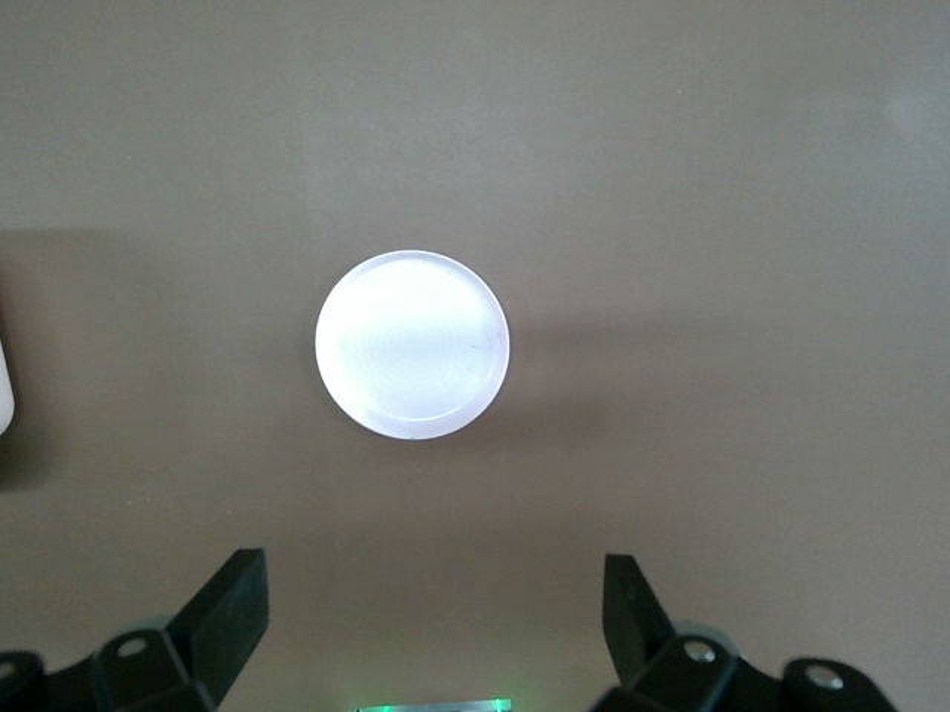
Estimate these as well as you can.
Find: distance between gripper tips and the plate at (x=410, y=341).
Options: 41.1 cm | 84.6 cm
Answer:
41.1 cm
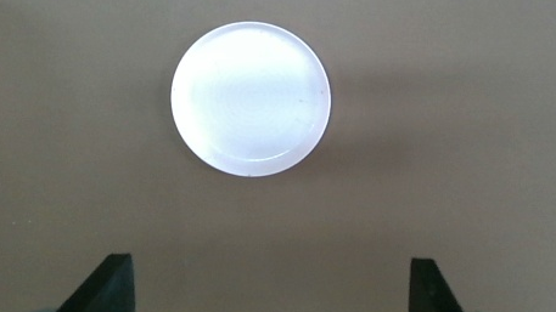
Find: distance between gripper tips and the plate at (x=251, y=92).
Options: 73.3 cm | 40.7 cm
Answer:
40.7 cm
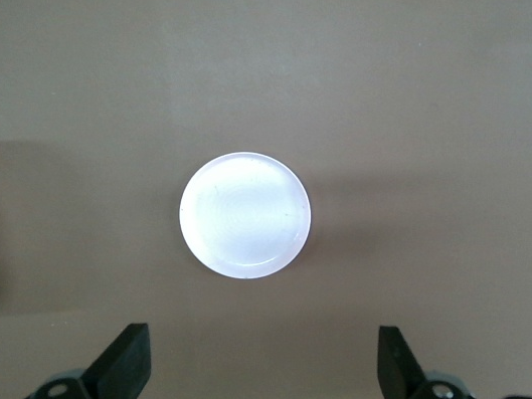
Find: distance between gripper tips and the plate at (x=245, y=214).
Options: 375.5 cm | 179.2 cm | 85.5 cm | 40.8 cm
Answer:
40.8 cm
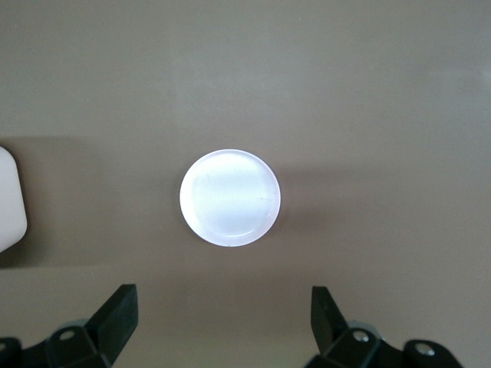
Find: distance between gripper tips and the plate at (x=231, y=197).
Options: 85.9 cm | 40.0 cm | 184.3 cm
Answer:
40.0 cm
